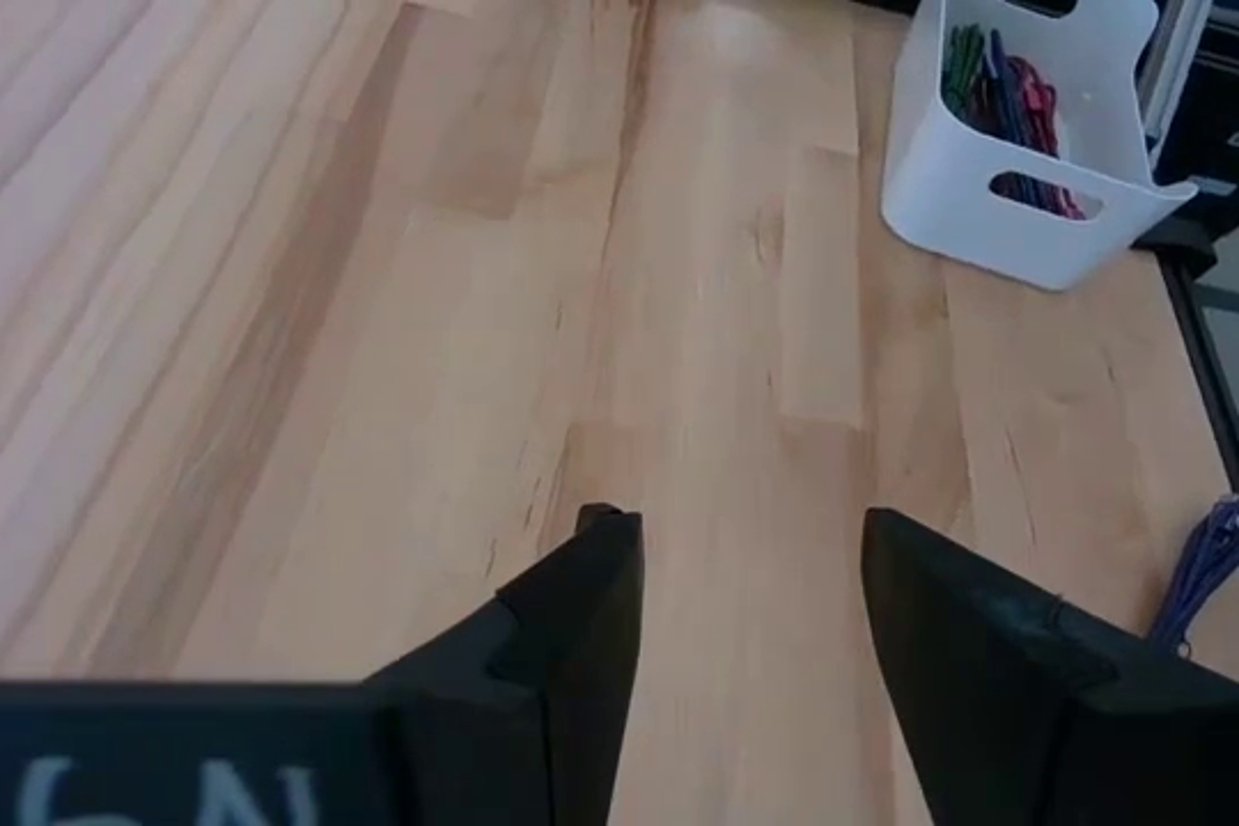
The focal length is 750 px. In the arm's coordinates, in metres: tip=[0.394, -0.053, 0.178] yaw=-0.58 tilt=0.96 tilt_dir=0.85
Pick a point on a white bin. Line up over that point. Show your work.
White bin: at (1038, 170)
Going straight down, the gripper lands at: (622, 766)
Gap right in the picture: about 0.177 m
Gap up in the picture: about 0.258 m
Picture right, in the arm's axes = (cos(yaw), sin(yaw)) = (cos(-0.58), sin(-0.58)) = (0.836, -0.548)
Picture up, in the arm's axes = (-sin(yaw), cos(yaw)) = (0.548, 0.836)
Move = gap right * picture right + gap up * picture up = 0.177 * (0.836, -0.548) + 0.258 * (0.548, 0.836) = (0.289, 0.119) m
New position = tip + move = (0.394, -0.053) + (0.289, 0.119) = (0.683, 0.066) m
Distance to move = sqrt(0.289^2 + 0.119^2) = 0.313 m
Lined up before moving (within 0.02 m)? 0.313 >= 0.02, so no
